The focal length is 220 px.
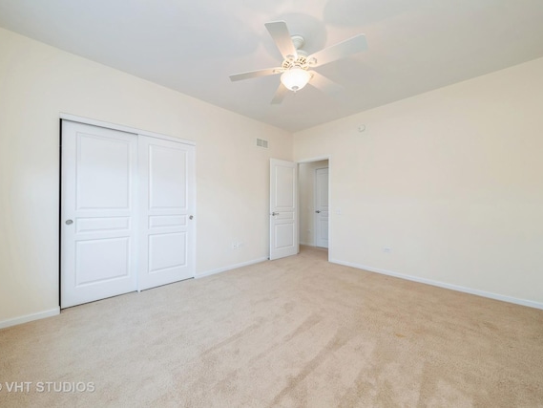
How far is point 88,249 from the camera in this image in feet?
8.27

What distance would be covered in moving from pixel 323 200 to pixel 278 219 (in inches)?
80.9

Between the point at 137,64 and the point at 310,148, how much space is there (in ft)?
11.0

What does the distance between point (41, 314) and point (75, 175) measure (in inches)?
58.4

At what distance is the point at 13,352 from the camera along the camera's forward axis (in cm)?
169

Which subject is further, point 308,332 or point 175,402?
point 308,332

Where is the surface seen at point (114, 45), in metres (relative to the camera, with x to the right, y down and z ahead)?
(-1.64, -1.65, 2.26)

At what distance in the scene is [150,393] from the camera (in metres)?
1.36

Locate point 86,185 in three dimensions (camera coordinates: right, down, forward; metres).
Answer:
(-2.15, -0.21, 2.50)

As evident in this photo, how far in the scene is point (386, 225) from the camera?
3.76m

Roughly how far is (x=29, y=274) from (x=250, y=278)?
98.8 inches

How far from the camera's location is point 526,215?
2.69 metres

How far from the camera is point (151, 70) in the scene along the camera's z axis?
8.81ft

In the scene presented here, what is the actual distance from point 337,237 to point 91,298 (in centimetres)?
389

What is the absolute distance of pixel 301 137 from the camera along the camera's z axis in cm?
503

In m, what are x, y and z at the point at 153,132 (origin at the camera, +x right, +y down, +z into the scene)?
(-1.64, -0.99, 3.00)

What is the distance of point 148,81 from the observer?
293 cm

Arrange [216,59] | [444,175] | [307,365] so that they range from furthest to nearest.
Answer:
1. [444,175]
2. [216,59]
3. [307,365]

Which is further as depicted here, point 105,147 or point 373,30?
point 105,147

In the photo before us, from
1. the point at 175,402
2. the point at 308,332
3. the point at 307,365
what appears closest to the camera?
the point at 175,402

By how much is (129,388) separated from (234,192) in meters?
2.94

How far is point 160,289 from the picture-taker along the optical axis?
2.97 metres

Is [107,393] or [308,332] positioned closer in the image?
[107,393]
